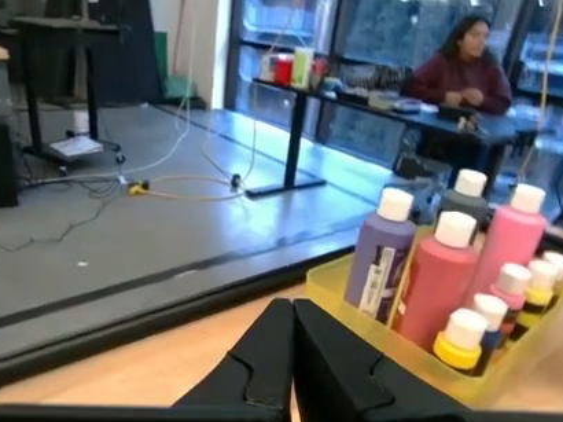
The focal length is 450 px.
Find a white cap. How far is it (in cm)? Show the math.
Pixel: (455, 228)
Opposite edges: (437, 224), (471, 234)
Size in pixels = √((471 - 437)² + (234 - 224)²) = 35 px
Physical size ≈ 2.7 cm
Depth = focal length × physical size / size in pixels = 450 × 2.7 / 35 = 34.7 cm
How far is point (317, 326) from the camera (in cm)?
8.8
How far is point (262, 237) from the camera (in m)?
2.59
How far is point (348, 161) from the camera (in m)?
4.12
